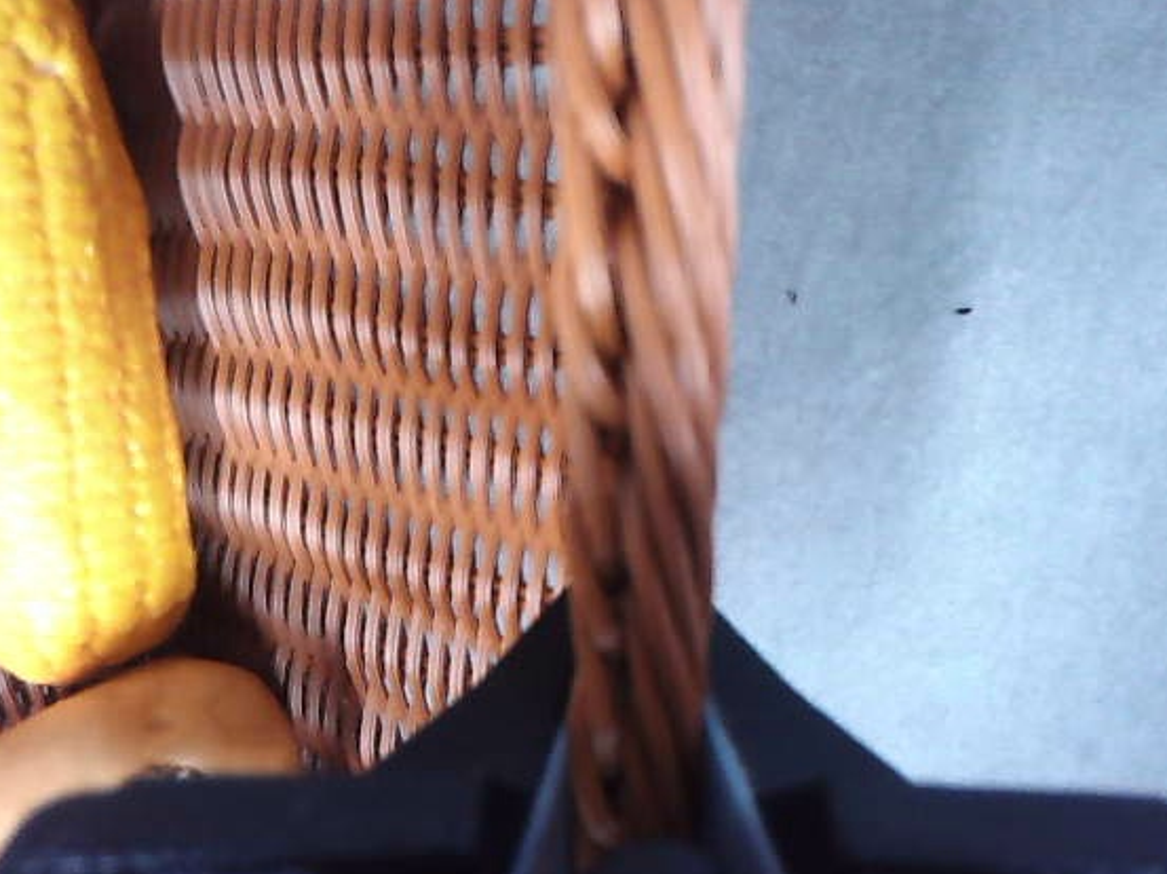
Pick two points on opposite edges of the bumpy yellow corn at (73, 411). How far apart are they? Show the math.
Physical span ≈ 12.9 cm
Edge pixels: (73, 5), (73, 682)
Span in the image = 682 − 5 = 677 px
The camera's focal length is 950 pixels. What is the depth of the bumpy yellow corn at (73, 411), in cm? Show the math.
Distance = focal length × physical span ÷ span in the image = 950 × 12.9 ÷ 677 = 18.1 cm
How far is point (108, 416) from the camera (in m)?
0.181
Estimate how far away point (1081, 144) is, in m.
0.289
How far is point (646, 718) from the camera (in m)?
0.094
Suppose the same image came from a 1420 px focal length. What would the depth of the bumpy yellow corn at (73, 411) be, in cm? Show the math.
Distance = focal length × physical span ÷ span in the image = 1420 × 12.9 ÷ 677 = 27.1 cm
